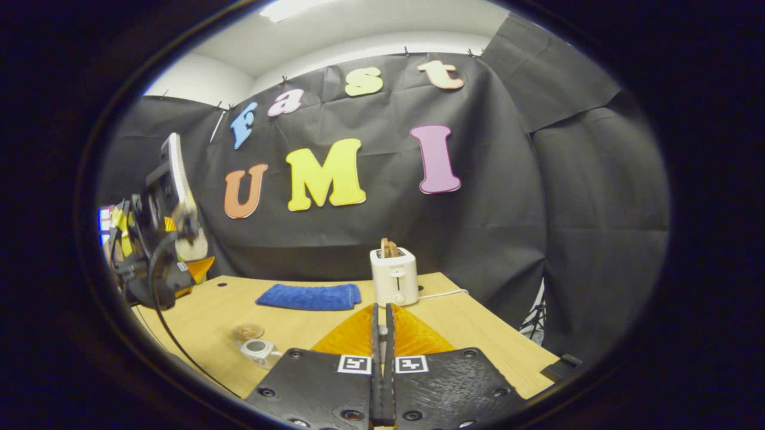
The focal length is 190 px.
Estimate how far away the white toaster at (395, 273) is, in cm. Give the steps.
Actual size ≈ 12.2 cm
Edge pixels: (372, 276), (416, 272)
Size in pixels = √((416 - 372)² + (276 - 272)²) = 44 px
Depth = focal length × actual size / size in pixels = 190 × 12.2 / 44 = 52.7 cm
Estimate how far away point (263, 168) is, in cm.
80.8
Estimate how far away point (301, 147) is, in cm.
79.1
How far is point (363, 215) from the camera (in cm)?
74.0
